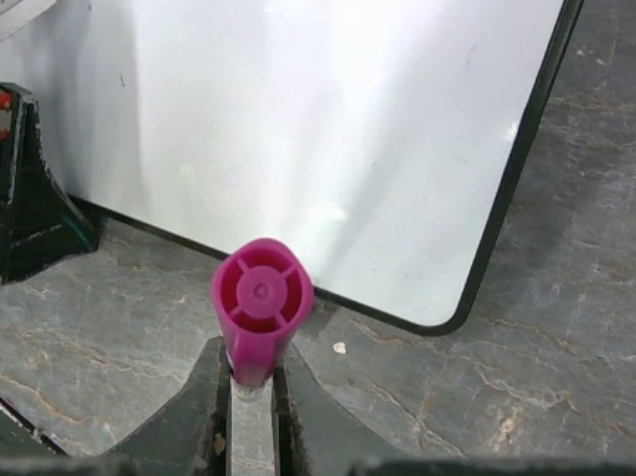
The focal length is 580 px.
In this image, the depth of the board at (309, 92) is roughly 10 inches.
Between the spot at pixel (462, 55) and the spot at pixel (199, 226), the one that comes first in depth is the spot at pixel (462, 55).
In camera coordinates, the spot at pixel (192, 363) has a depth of 13 inches.
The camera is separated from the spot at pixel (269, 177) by 11 inches.
